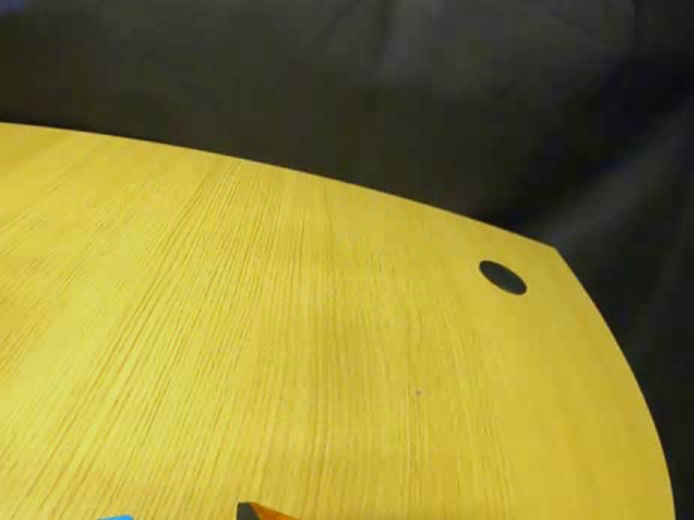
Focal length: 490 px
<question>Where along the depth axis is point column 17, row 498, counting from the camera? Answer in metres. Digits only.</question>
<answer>0.127</answer>
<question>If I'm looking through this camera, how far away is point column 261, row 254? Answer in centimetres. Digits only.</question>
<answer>36.2</answer>
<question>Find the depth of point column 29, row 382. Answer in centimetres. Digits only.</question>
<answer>18.0</answer>
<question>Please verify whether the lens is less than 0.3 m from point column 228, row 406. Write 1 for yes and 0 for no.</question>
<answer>1</answer>
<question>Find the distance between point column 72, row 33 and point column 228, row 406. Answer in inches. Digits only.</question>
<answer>20.9</answer>
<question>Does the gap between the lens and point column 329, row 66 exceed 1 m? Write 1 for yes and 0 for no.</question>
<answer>0</answer>
